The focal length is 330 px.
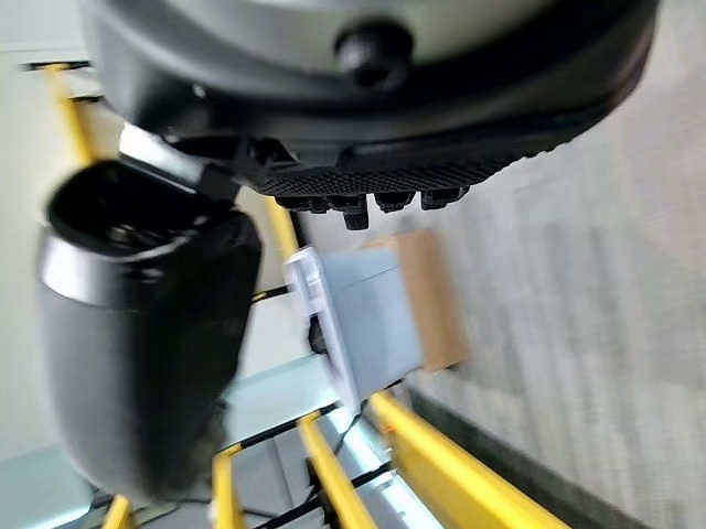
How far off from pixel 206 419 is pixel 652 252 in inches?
30.43

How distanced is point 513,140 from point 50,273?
0.204 m

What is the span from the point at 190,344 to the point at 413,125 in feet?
0.570

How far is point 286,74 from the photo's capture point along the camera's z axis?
63 millimetres

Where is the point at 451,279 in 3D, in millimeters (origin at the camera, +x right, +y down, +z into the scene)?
(355, 15, 1170)

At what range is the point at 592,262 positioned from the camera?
72.3 centimetres

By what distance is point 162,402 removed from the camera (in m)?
0.189

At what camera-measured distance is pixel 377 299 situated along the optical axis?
3.334ft

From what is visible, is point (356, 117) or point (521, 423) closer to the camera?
point (356, 117)

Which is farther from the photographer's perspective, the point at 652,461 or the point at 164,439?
the point at 652,461

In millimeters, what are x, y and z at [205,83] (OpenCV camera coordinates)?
(-28, -37, 64)

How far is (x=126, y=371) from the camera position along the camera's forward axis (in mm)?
170

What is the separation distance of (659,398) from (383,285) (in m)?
0.675

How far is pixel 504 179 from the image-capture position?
0.888 meters

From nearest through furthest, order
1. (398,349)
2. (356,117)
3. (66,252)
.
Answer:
(356,117), (66,252), (398,349)

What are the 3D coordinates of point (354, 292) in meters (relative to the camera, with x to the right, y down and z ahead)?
(0.009, 0.051, 0.976)

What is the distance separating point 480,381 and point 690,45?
3.338 feet

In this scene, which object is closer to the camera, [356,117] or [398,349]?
[356,117]

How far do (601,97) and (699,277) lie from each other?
674 mm

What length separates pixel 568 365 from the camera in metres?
0.854

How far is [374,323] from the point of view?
3.296 feet

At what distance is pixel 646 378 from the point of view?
2.222 ft

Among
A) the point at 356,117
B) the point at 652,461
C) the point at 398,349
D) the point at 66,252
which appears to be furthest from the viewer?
the point at 398,349
